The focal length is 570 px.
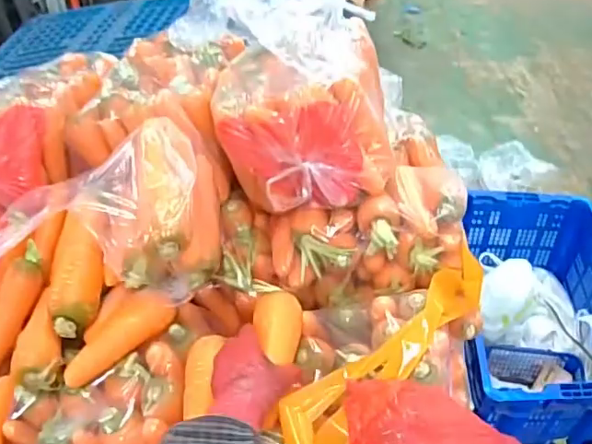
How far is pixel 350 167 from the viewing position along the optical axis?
83.0cm

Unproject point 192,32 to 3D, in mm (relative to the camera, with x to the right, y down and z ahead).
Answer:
(-187, -341, 955)

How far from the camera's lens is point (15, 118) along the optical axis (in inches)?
33.52

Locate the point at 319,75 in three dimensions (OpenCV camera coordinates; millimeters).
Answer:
(30, -211, 792)

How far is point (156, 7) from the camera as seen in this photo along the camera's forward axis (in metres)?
2.348

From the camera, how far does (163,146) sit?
69.8cm

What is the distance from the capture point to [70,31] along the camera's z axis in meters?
2.281

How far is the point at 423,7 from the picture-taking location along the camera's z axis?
13.783 feet

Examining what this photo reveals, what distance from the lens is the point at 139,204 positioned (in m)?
0.667

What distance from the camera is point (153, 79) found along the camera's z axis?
94.7cm

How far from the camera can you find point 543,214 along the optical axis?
139.8 cm

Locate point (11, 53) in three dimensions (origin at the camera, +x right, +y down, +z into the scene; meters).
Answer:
(-1.245, -0.786, 2.184)

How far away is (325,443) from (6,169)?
0.693 meters
